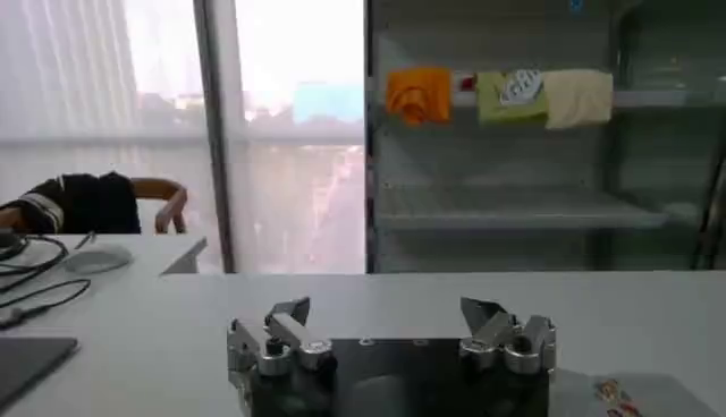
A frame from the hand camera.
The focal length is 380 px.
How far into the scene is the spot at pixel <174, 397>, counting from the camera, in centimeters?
Approximately 35.6 centimeters.

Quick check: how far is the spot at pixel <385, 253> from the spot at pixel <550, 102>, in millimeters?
roughly 823 millimeters

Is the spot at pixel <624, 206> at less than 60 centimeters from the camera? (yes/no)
No

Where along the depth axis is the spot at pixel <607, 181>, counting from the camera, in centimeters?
The spot at pixel <607, 181> sits about 146.0 centimeters away.

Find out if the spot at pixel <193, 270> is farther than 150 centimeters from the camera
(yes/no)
No

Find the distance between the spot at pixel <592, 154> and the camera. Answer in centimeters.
It's about 147.1 centimeters away.

